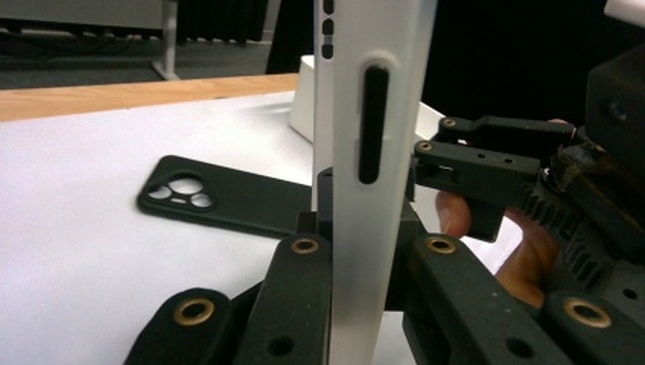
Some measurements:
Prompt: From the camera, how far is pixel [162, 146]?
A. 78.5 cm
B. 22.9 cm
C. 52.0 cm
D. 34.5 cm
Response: D. 34.5 cm

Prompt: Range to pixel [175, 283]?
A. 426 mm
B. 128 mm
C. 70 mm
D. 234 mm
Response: D. 234 mm

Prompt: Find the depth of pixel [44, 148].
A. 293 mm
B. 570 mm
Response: A. 293 mm

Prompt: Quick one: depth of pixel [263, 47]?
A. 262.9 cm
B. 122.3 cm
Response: A. 262.9 cm

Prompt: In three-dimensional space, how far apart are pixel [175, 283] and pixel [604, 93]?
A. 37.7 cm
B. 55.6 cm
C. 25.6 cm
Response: C. 25.6 cm

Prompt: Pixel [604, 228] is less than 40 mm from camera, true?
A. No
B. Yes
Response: A. No

